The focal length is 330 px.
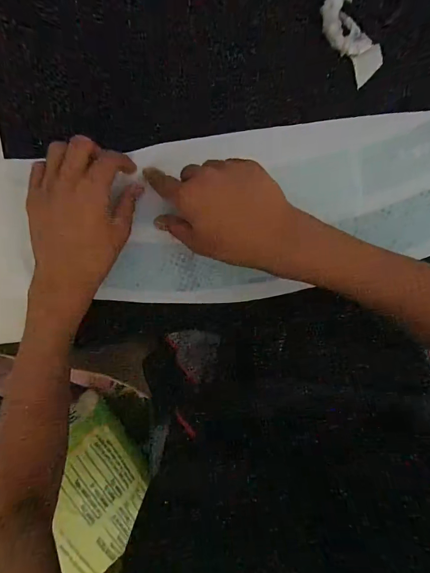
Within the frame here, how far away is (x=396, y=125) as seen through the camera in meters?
0.338

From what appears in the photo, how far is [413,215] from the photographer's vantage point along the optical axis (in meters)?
0.346

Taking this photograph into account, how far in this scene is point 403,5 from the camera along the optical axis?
35.7 cm

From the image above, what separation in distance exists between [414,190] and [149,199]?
271mm

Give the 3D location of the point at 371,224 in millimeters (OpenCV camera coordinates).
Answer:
(162, -64, 348)

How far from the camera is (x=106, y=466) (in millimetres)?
619

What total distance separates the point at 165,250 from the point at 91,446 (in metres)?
0.473

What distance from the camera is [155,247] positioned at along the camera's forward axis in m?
0.347

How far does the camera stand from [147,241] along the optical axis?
0.345 meters

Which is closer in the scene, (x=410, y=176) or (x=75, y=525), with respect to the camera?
(x=410, y=176)

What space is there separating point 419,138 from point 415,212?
73mm

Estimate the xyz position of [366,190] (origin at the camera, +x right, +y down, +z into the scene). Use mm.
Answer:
(154, -98, 344)

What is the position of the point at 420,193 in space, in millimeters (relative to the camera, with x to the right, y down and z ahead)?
(210, -95, 345)

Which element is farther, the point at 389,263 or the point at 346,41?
the point at 346,41

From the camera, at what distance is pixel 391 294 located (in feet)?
0.892

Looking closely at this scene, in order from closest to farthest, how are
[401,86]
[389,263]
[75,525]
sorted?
[389,263], [401,86], [75,525]

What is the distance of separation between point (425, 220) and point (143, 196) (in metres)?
0.291

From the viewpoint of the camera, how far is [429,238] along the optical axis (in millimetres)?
351

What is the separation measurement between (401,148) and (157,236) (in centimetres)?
26.3

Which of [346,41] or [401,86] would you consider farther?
[401,86]

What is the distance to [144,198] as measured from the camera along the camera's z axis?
0.338 meters

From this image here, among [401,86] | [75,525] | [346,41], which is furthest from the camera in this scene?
[75,525]
